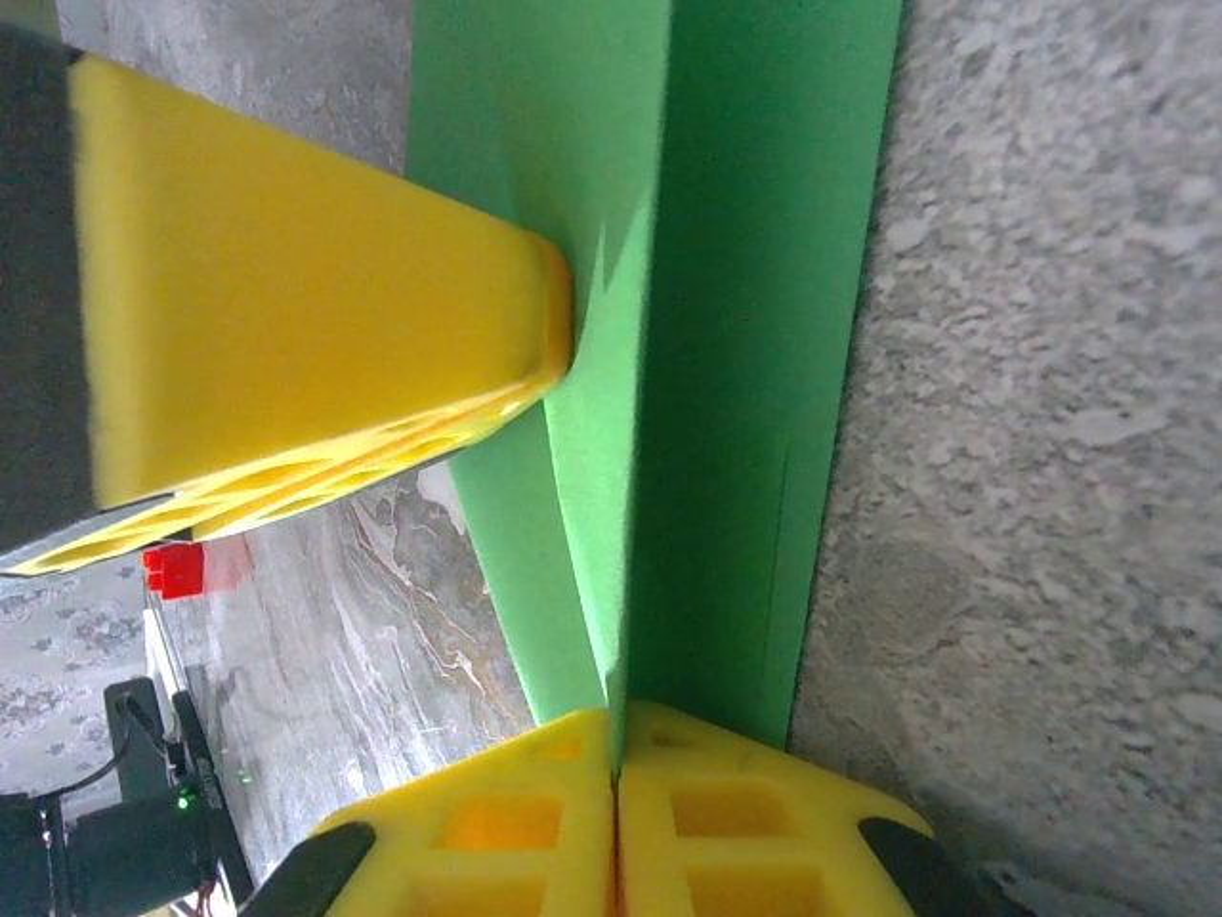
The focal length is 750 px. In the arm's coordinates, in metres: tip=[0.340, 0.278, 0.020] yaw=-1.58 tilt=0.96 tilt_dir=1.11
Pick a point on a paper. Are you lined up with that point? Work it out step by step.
Paper: at (736, 344)
Spot straight below the gripper: (664, 726)
Error right in the picture ≈ 0.019 m
Error up in the picture ≈ 0.048 m
Picture right, in the arm's axes = (cos(yaw), sin(yaw)) = (cos(-1.58), sin(-1.58)) = (-0.009, -1.000)
Picture up, in the arm's axes = (-sin(yaw), cos(yaw)) = (1.000, -0.009)
Move = error right · picture right + error up · picture up = 0.019 · (-0.009, -1.000) + 0.048 · (1.000, -0.009) = (0.048, -0.019) m
Target = tip + move = (0.340, 0.278) + (0.048, -0.019) = (0.388, 0.259) m
Length of the move = √(0.048² + (-0.019)²) = 0.052 m
Lined up (within 0.02 m)? 0.052 ≥ 0.02, so no
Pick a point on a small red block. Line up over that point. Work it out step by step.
Small red block: at (174, 570)
Spot straight below the gripper: (664, 726)
Error right in the picture ≈ -0.369 m
Error up in the picture ≈ -0.038 m, after correcting for the viewing angle (in raw pixels, the point is above the landing spot)
Picture right, in the arm's axes = (cos(yaw), sin(yaw)) = (cos(-1.58), sin(-1.58)) = (-0.009, -1.000)
Picture up, in the arm's axes = (-sin(yaw), cos(yaw)) = (1.000, -0.009)
Move = error right · picture right + error up · picture up = -0.369 · (-0.009, -1.000) + (-0.038) · (1.000, -0.009) = (-0.035, 0.369) m
Target = tip + move = (0.340, 0.278) + (-0.035, 0.369) = (0.305, 0.647) m
Length of the move = √((-0.035)² + 0.369²) = 0.371 m
Lined up before moving (within 0.02 m)? 0.371 ≥ 0.02, so no
